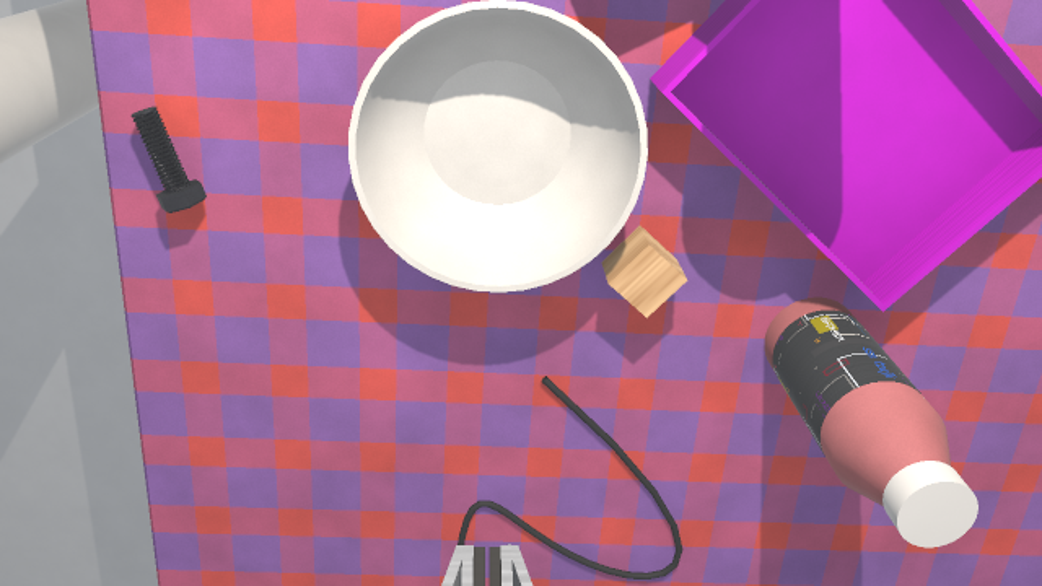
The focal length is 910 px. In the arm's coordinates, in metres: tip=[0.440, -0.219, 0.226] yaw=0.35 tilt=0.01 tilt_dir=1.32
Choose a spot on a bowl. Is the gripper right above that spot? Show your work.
Bowl: pixel (497, 145)
Going straight down, the gripper lands at: (483, 147)
Gap right in the picture ≈ 0.006 m
Gap up in the picture ≈ 0.001 m
Picture right, in the arm's axes = (cos(yaw), sin(yaw)) = (cos(0.35), sin(0.35)) = (0.939, 0.343)
Picture up, in the arm's axes = (-sin(yaw), cos(yaw)) = (-0.343, 0.939)
Move = gap right * picture right + gap up * picture up = 0.006 * (0.939, 0.343) + 0.001 * (-0.343, 0.939) = (0.005, 0.003) m
Goal = tip + move = (0.440, -0.219) + (0.005, 0.003) = (0.445, -0.216) m
Length of the move = sqrt(0.005^2 + 0.003^2) = 0.006 m
Lined up (within 0.02 m)? 0.006 < 0.02, so yes
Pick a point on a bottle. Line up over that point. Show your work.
Bottle: pixel (870, 420)
Going straight down, the gripper lands at: (483, 147)
Gap right in the picture ≈ 0.153 m
Gap up in the picture ≈ -0.082 m
Picture right, in the arm's axes = (cos(yaw), sin(yaw)) = (cos(0.35), sin(0.35)) = (0.939, 0.343)
Picture up, in the arm's axes = (-sin(yaw), cos(yaw)) = (-0.343, 0.939)
Move = gap right * picture right + gap up * picture up = 0.153 * (0.939, 0.343) + (-0.082) * (-0.343, 0.939) = (0.172, -0.025) m
Goal = tip + move = (0.440, -0.219) + (0.172, -0.025) = (0.612, -0.244) m
Length of the move = sqrt(0.172^2 + (-0.025)^2) = 0.174 m
Lined up before the move (within 0.02 m)? 0.174 >= 0.02, so no
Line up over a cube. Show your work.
Cube: pixel (643, 272)
Going straight down, the gripper lands at: (483, 147)
Gap right in the picture ≈ 0.074 m
Gap up in the picture ≈ -0.051 m
Picture right, in the arm's axes = (cos(yaw), sin(yaw)) = (cos(0.35), sin(0.35)) = (0.939, 0.343)
Picture up, in the arm's axes = (-sin(yaw), cos(yaw)) = (-0.343, 0.939)
Move = gap right * picture right + gap up * picture up = 0.074 * (0.939, 0.343) + (-0.051) * (-0.343, 0.939) = (0.087, -0.023) m
Goal = tip + move = (0.440, -0.219) + (0.087, -0.023) = (0.527, -0.242) m
Length of the move = sqrt(0.087^2 + (-0.023)^2) = 0.090 m
Lined up before the move (within 0.02 m)? 0.090 >= 0.02, so no
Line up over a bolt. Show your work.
Bolt: pixel (166, 163)
Going straight down, the gripper lands at: (483, 147)
Gap right in the picture ≈ -0.139 m
Gap up in the picture ≈ -0.006 m
Picture right, in the arm's axes = (cos(yaw), sin(yaw)) = (cos(0.35), sin(0.35)) = (0.939, 0.343)
Picture up, in the arm's axes = (-sin(yaw), cos(yaw)) = (-0.343, 0.939)
Move = gap right * picture right + gap up * picture up = -0.139 * (0.939, 0.343) + (-0.006) * (-0.343, 0.939) = (-0.128, -0.053) m
Goal = tip + move = (0.440, -0.219) + (-0.128, -0.053) = (0.312, -0.272) m
Length of the move = sqrt((-0.128)^2 + (-0.053)^2) = 0.139 m
Lined up before the move (within 0.02 m)? 0.139 >= 0.02, so no
